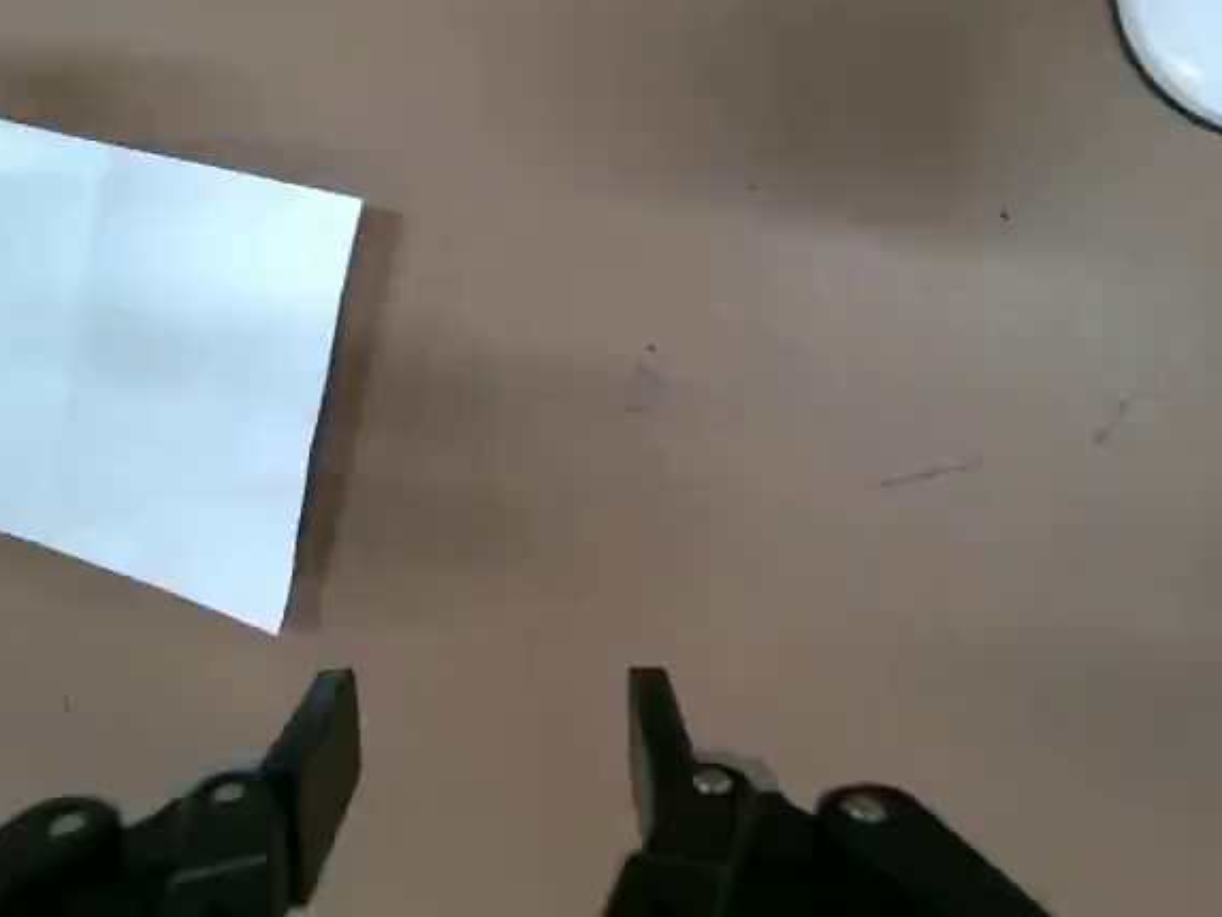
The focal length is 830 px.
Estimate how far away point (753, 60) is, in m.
0.350
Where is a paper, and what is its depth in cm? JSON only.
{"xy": [92, 374], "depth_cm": 41.5}
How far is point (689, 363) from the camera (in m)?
0.365
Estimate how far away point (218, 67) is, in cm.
39.2
